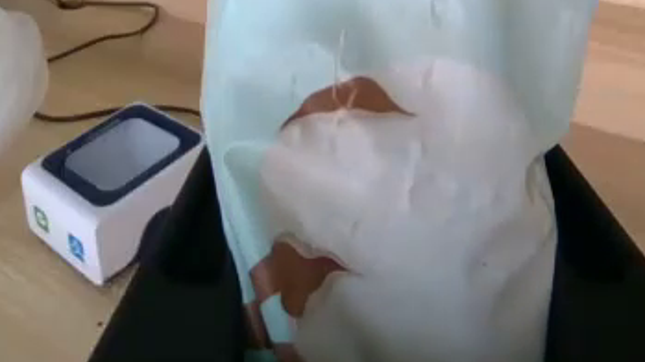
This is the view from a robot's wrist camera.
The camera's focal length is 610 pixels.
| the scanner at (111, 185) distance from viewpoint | 40.0 centimetres |
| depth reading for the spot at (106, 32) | 75.9 centimetres |
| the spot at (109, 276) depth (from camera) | 40.5 centimetres |
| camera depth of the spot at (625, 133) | 54.4 centimetres |
